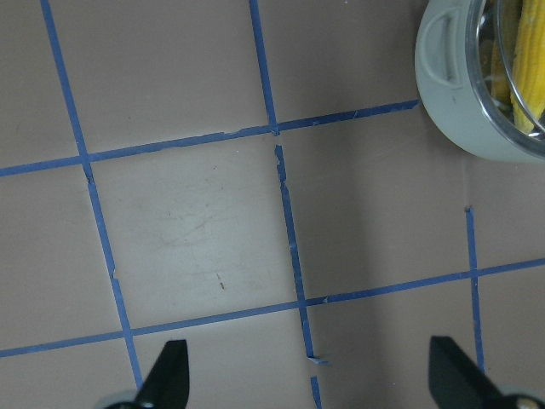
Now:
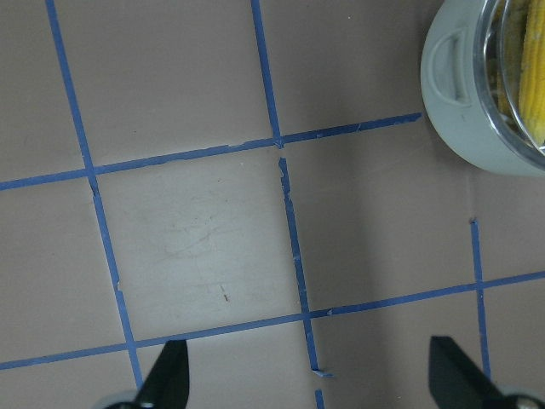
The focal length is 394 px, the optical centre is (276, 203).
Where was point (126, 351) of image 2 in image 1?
[122, 339]
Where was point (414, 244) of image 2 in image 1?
[409, 231]
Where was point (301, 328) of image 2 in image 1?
[297, 316]
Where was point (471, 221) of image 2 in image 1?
[466, 210]
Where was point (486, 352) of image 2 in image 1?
[480, 339]
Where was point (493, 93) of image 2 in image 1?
[486, 78]
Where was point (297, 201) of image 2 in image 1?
[293, 189]
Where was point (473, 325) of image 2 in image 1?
[467, 312]
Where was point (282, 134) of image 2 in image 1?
[278, 121]
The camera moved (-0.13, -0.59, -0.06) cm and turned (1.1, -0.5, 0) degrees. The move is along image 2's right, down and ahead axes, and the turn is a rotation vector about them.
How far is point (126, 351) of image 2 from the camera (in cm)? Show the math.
Match in image 1: (122, 339)
Lens distortion: small
Corrected for the turn = (122, 339) rotated by (-1.1, 0.5, 0) degrees = (125, 347)
Shift in y = 347 − 351 = -4 px, too small to triangulate
Estimated depth ≈ 53.7 cm
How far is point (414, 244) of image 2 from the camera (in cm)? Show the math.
Match in image 1: (409, 231)
Lens distortion: small
Corrected for the turn = (409, 231) rotated by (-1.1, 0.5, 0) degrees = (413, 239)
Shift in y = 239 − 244 = -5 px, too small to triangulate
Estimated depth ≈ 52.5 cm
